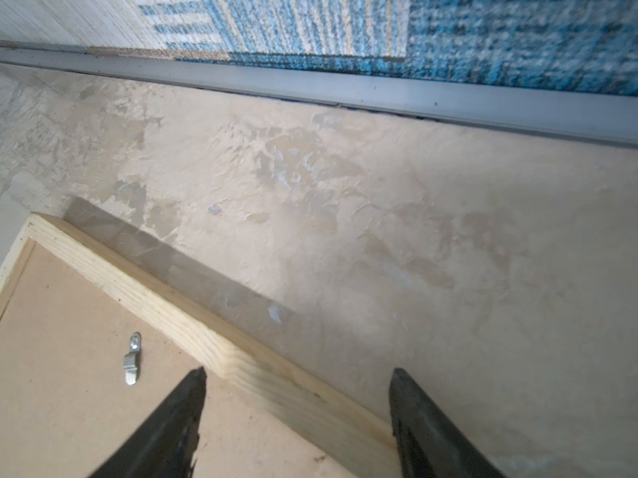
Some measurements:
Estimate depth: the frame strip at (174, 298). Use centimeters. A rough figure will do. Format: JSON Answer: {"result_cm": 14}
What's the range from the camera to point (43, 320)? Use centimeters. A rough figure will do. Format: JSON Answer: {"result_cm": 17}
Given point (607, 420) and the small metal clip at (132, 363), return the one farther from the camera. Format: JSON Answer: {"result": "small metal clip at (132, 363)"}
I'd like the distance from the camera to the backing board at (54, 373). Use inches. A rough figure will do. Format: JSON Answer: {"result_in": 6}
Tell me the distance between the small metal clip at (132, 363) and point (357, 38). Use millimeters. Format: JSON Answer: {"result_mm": 217}
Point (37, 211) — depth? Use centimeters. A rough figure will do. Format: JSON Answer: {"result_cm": 20}
